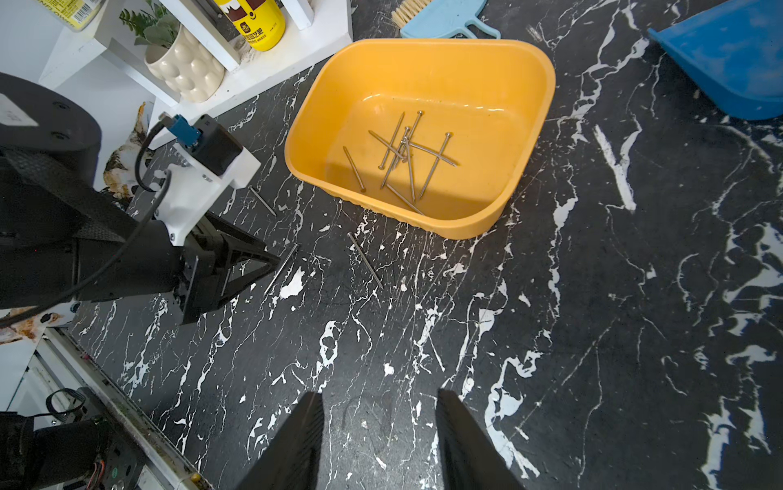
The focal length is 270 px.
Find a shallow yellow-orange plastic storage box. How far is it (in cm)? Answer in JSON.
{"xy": [529, 139], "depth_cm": 20.2}
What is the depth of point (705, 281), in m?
0.194
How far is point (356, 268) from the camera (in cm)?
30.6
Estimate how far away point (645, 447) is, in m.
0.183
